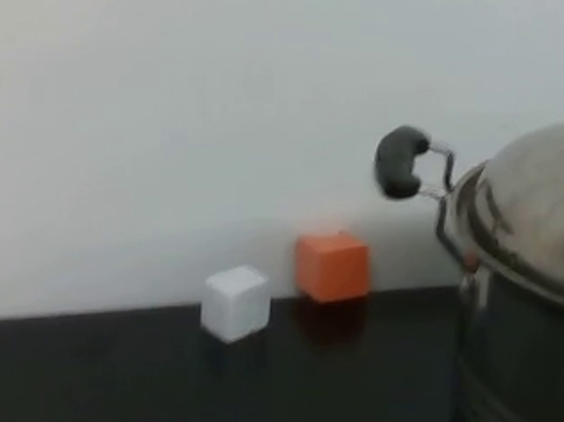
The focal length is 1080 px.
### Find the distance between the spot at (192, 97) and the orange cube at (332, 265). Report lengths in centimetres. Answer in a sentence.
I get 14.2 cm.

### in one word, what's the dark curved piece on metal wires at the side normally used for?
holding

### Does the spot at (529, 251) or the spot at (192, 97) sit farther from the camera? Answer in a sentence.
The spot at (192, 97) is more distant.

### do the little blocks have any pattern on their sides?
no, plain solid colours

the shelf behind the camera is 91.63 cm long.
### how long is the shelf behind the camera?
the shelf behind the camera is 91.63 cm long.

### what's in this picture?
a white cube and an orange cube sit on a shiny black surface against a pale wall, with part of a rounded container with a wire-mounted handle on the right.

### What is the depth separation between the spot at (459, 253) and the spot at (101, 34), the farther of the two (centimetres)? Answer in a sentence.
I'd say 8.6 cm.

